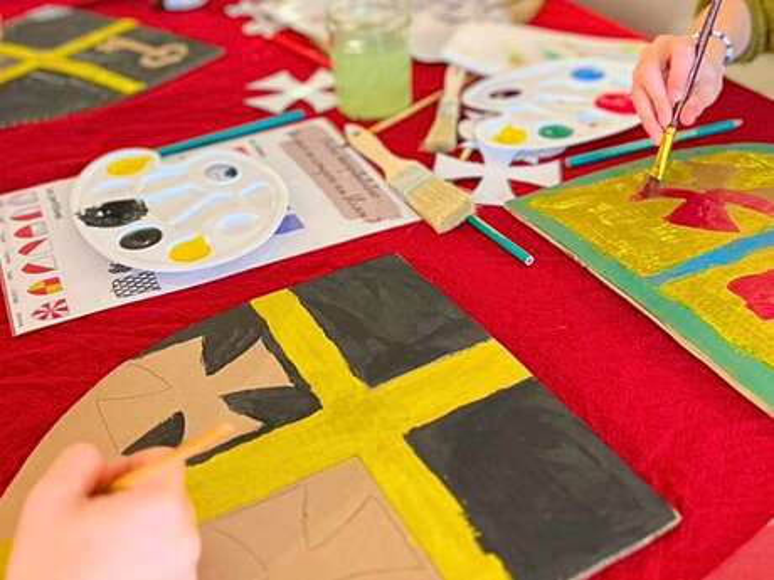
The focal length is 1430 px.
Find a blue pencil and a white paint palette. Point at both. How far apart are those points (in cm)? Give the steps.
Blue pencil: at (650, 143), depth ~ 115.5 cm
White paint palette: at (177, 207), depth ~ 111.2 cm
Offset in the image plane ~ 37.9 cm
Depth offset = 115.5 - 111.2 = 4.3 cm
Total distance = sqrt(offset in the image plane**2 + depth offset**2) = sqrt(37.9**2 + 4.3**2) = 38.1 cm
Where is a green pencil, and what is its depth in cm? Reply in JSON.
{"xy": [233, 133], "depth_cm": 123.2}
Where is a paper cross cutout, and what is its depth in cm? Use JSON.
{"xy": [497, 174], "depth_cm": 114.7}
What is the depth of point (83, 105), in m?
1.293
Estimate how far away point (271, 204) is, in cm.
111.3
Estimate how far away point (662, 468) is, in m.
0.891
